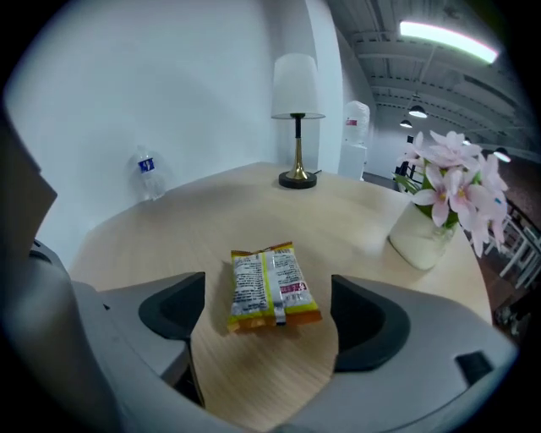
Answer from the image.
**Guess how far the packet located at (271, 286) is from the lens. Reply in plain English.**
11.3 centimetres.

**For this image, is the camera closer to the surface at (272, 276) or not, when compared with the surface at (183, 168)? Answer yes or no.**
Yes

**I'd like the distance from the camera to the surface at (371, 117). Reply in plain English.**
304.9 centimetres, roughly.

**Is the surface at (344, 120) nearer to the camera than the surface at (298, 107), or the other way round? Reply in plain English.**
The surface at (298, 107) is closer.

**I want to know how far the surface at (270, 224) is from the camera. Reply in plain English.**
Maybe 24.4 centimetres.

